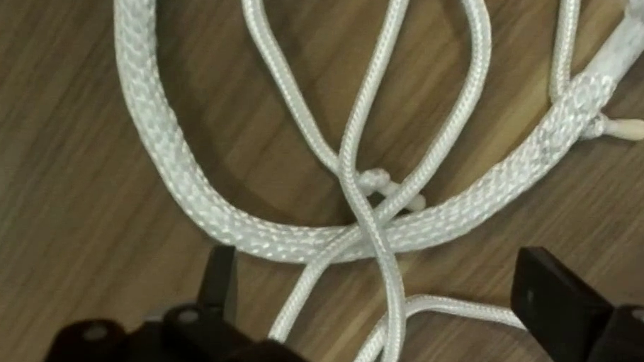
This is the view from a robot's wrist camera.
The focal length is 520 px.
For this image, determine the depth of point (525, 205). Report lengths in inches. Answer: 8.6
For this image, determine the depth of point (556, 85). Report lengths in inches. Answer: 8.0
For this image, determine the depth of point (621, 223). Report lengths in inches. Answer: 9.0
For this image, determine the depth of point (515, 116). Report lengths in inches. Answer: 8.2
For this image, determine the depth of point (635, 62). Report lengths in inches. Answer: 8.4
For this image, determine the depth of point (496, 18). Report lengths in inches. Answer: 7.8
